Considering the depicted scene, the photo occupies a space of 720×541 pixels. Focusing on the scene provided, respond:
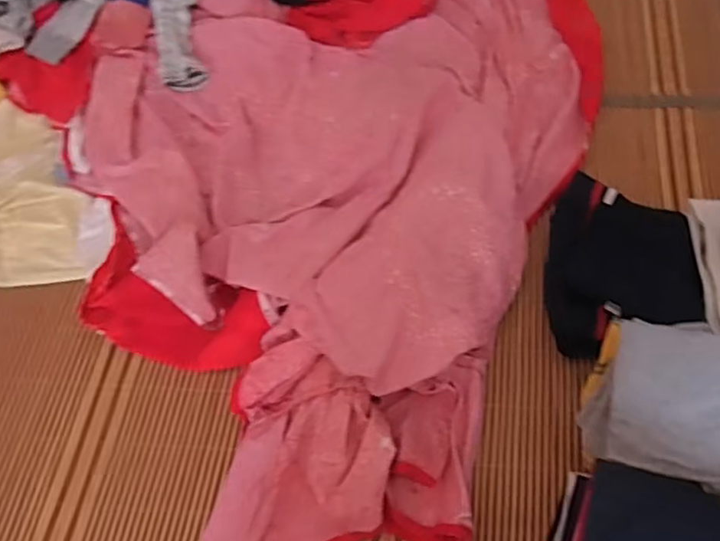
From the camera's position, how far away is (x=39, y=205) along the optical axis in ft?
3.383

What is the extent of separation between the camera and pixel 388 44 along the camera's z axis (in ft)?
3.449

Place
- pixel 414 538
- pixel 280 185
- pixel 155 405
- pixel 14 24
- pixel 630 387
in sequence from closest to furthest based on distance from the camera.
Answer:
pixel 630 387, pixel 414 538, pixel 155 405, pixel 280 185, pixel 14 24

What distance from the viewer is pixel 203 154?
1.005 metres

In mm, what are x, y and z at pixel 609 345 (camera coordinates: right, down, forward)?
(288, 86, 666)

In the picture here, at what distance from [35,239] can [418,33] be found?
69.1cm

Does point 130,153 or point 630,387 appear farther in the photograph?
point 130,153

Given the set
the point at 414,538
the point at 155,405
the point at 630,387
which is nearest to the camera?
the point at 630,387

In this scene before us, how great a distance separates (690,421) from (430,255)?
35.1 cm

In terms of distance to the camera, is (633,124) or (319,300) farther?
(633,124)

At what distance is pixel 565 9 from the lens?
104.0 cm

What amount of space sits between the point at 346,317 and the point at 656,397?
0.355 meters

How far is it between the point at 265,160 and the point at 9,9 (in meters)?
0.563

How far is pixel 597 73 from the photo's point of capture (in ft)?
3.200

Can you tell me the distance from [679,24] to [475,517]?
3.000 feet

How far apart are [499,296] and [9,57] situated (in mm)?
935

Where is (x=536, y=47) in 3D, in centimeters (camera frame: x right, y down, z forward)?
(30.9, -39.0, 101.1)

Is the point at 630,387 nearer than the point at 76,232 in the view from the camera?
Yes

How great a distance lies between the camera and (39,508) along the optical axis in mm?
843

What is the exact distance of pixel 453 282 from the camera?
746mm

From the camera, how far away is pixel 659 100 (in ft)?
3.077

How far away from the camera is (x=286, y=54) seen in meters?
1.062

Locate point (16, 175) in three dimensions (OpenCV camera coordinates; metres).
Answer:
(-0.530, -0.153, 1.061)
